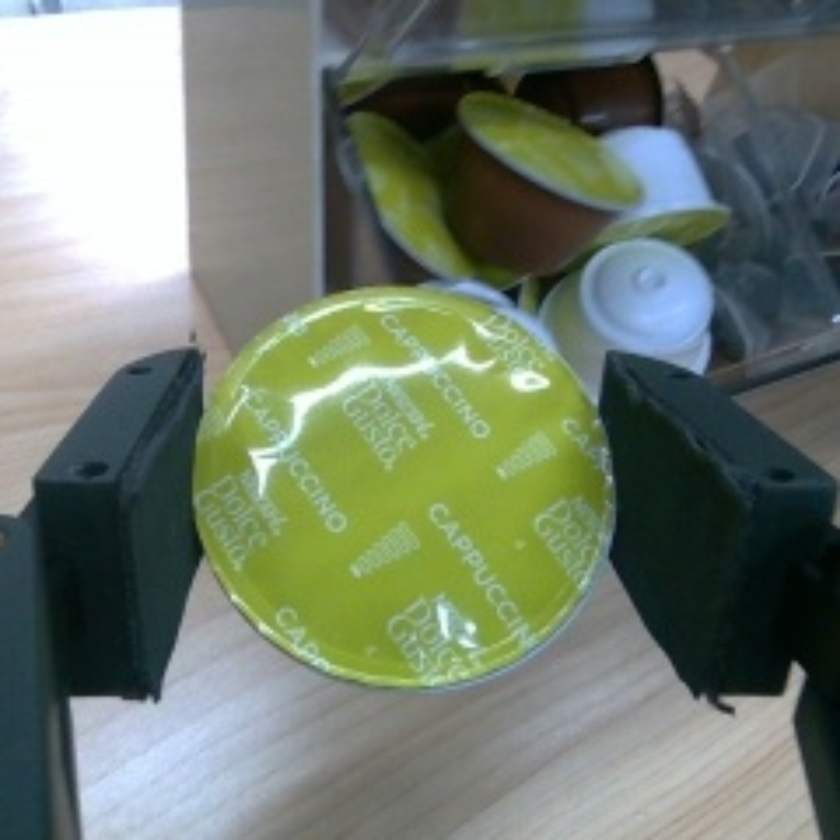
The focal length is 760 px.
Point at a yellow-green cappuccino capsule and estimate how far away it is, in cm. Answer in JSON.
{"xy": [400, 481], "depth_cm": 8.6}
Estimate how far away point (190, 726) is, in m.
0.190
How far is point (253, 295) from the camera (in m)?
0.231
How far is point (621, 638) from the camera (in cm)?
22.1
